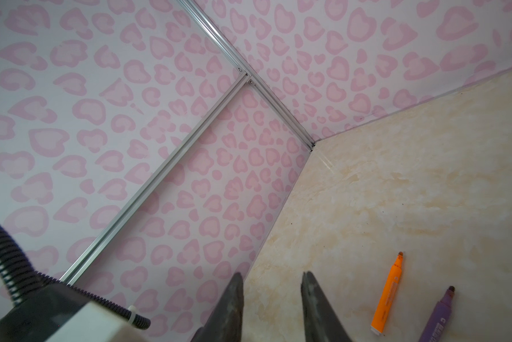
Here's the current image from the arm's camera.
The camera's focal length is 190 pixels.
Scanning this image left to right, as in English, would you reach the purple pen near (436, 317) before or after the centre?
After.

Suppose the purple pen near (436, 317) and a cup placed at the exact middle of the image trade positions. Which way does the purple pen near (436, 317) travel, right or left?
Left.

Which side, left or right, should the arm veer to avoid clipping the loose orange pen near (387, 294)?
Left.

